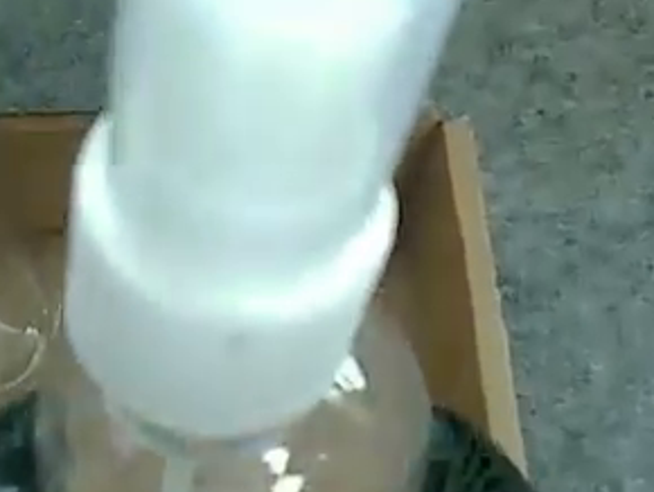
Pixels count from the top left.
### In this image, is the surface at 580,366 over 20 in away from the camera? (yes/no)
no

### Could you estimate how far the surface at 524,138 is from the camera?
10.0 in

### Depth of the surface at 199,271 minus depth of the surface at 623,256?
-6.3 in

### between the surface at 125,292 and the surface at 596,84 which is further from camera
the surface at 596,84

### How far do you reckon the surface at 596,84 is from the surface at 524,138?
1.0 in

